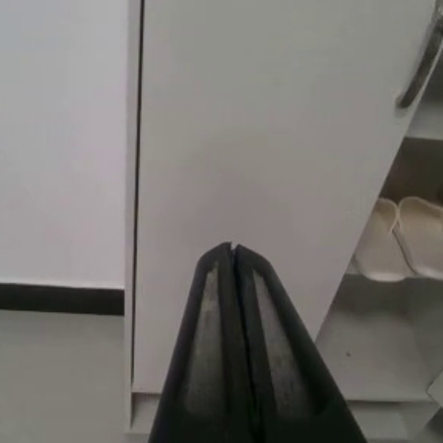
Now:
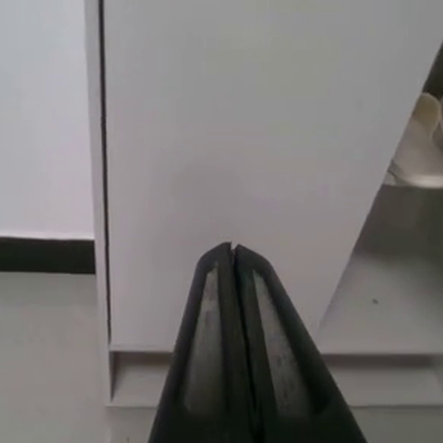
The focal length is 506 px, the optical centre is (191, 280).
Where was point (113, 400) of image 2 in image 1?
[132, 428]
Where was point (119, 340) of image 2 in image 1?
[140, 382]
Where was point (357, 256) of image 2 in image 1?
[337, 313]
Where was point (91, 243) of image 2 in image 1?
[116, 292]
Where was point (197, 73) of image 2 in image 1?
[203, 222]
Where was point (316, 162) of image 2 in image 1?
[289, 273]
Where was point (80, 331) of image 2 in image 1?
[105, 366]
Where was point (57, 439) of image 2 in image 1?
out of view
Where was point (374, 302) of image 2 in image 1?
[347, 354]
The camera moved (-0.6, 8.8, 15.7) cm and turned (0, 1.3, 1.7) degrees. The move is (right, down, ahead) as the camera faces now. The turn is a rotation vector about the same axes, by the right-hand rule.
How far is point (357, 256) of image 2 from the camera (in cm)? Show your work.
Same point in image 1: (337, 313)
Lens distortion: small
Without the rotation = (337, 313) rotated by (0, -1.3, -1.7) degrees = (326, 309)
Parallax in y = 309 - 256 = 53 px
Pixels from centre = 309 - 280 = 29 px
Depth = (focal length × move down - pixels from centre × move ahead) / parallax = (506 × 8.8 - 29 × 15.7) / 53 = (4452.8 - 455.3) / 53 = 3997.5 / 53 = 75.4 cm
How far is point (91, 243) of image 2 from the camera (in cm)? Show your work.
Same point in image 1: (116, 292)
Lens distortion: small
Without the rotation = (116, 292) rotated by (0, -1.3, -1.7) degrees = (105, 294)
Parallax in y = 294 - 243 = 51 px
Pixels from centre = 294 - 280 = 14 px
Depth = (focal length × move down - pixels from centre × move ahead) / parallax = (506 × 8.8 - 14 × 15.7) / 51 = (4452.8 - 219.8) / 51 = 4233 / 51 = 83.0 cm
